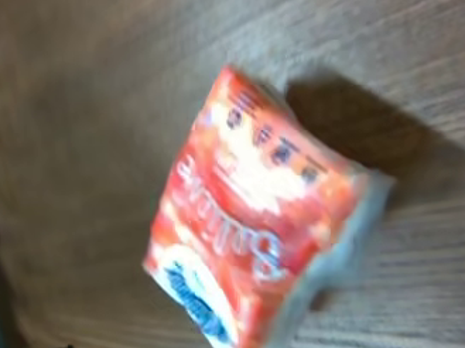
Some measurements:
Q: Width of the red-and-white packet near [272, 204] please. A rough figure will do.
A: approx. 54 mm
